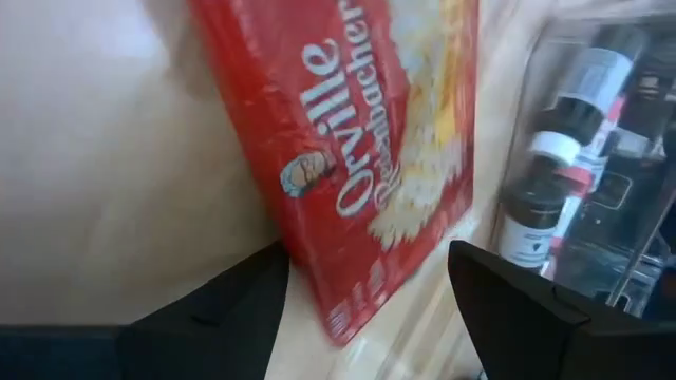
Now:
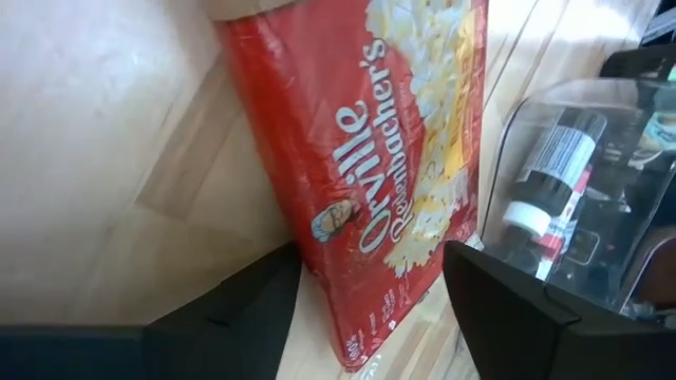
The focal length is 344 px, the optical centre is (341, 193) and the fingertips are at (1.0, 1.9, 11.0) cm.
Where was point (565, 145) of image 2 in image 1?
[598, 67]
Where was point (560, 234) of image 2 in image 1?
[589, 168]
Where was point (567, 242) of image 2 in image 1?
[597, 181]
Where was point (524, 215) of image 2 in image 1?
[551, 145]
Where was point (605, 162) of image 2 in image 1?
[640, 96]
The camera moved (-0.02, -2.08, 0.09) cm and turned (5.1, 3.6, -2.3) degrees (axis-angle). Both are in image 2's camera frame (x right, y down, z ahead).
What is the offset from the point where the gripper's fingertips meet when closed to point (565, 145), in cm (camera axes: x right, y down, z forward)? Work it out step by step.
Match in image 1: (598, 67)
Lens distortion: small
With the camera's turn undone = (598, 67) rotated by (-5.1, -3.6, 2.3) degrees = (564, 114)
Shift in y = 114 - 145 = -31 px
Pixels from centre = 114 - 193 = -79 px
Depth = (focal length * move down - pixels from centre * move ahead) / shift = (344 * (-2.08) - (-79) * 0.09) / (-31) = (-715.52 - (-7.11)) / (-31) = -708.41 / (-31) = 22.9 cm
Right of the camera ~ 15.2 cm
Down from the camera ~ -3.3 cm
Offset = (right, down, depth) - fingertips = (15.2, -3.3, 22.9) - (1.0, 1.9, 11.0) = (14.2, -5.2, 11.9) cm
Between the fingers? no
